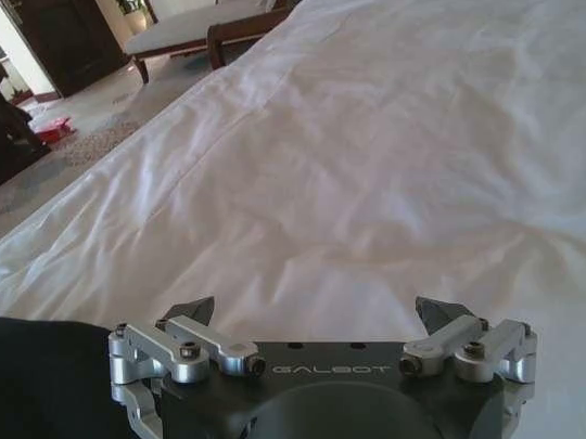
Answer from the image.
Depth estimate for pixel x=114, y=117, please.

Its depth is about 328.0 cm.

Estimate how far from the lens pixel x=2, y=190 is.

274.0 cm, roughly.

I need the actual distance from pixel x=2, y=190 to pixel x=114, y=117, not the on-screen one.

roughly 94.9 cm

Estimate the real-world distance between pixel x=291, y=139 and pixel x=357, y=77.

They're about 19.1 cm apart.

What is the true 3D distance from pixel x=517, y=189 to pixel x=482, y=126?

Roughly 11.3 cm.

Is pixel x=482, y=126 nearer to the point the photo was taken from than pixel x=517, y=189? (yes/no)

No

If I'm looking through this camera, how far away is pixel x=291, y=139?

The camera is 58.9 cm from pixel x=291, y=139.

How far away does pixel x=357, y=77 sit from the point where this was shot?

About 68.9 cm.

